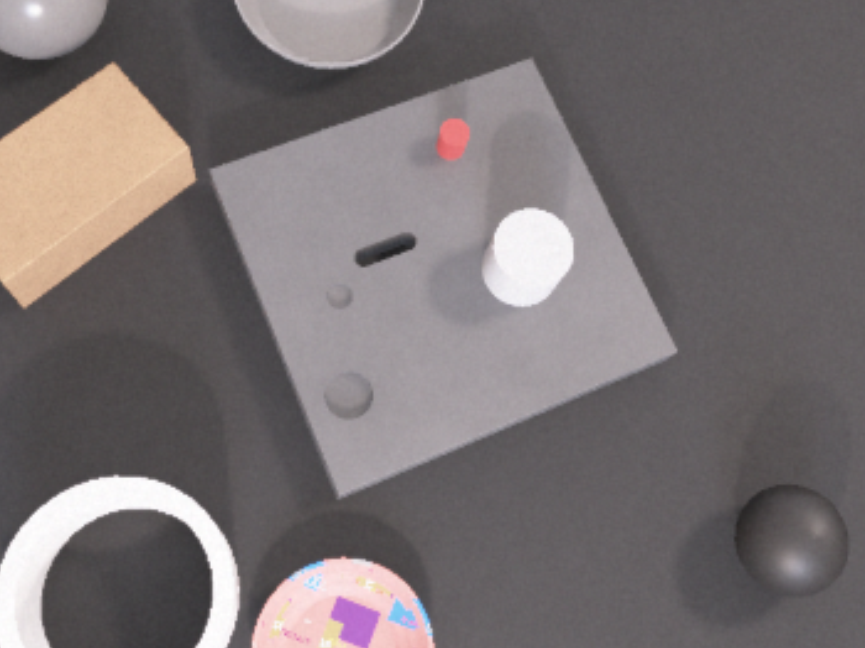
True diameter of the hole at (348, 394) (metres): 0.022 meters
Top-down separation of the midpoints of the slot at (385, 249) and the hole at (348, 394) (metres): 0.071 meters
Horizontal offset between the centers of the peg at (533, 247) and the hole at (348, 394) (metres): 0.100 meters
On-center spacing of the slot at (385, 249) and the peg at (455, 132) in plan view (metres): 0.062 meters
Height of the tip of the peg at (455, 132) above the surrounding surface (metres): 0.017 meters
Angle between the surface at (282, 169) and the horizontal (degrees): 0°
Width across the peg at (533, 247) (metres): 0.036 meters
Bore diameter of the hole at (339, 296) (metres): 0.012 meters
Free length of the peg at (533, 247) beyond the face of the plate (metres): 0.033 meters
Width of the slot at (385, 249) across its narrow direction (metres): 0.009 meters
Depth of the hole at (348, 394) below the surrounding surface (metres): 0.004 meters
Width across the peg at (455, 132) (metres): 0.014 meters
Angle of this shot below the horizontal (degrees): 74°
